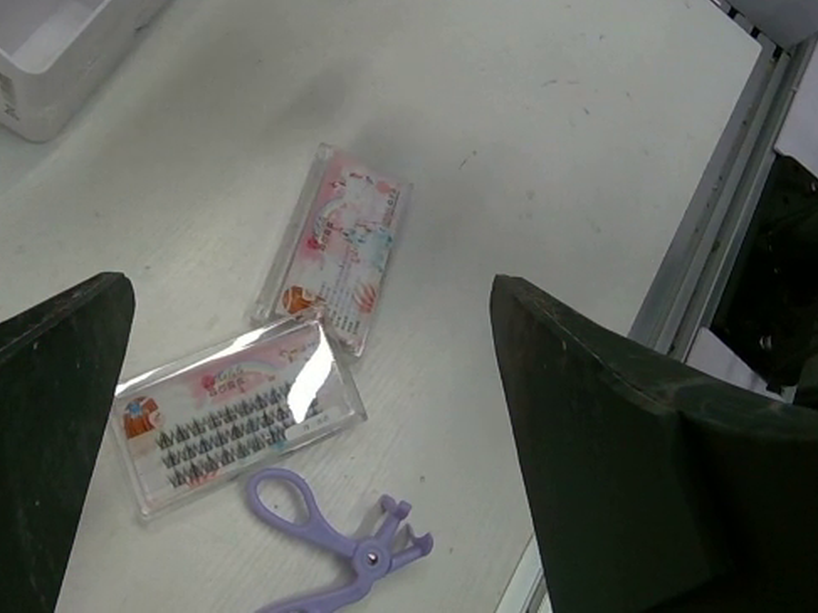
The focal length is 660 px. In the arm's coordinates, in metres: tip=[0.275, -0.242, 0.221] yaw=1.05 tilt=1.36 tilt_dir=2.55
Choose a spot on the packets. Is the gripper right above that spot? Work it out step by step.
Packets: pixel (241, 424)
Going straight down, the gripper lands at: (187, 423)
Offset right in the image ≈ 0.025 m
Offset up in the image ≈ 0.002 m
Image right, in the arm's axes = (cos(yaw), sin(yaw)) = (cos(1.05), sin(1.05)) = (0.498, 0.867)
Image up, in the arm's axes = (-sin(yaw), cos(yaw)) = (-0.867, 0.498)
Move = offset right · image right + offset up · image up = 0.025 · (0.498, 0.867) + 0.002 · (-0.867, 0.498) = (0.011, 0.023) m
New position = tip + move = (0.275, -0.242) + (0.011, 0.023) = (0.286, -0.219) m
Length of the move = √(0.011² + 0.023²) = 0.025 m
Lined up (within 0.02 m)? 0.025 ≥ 0.02, so no
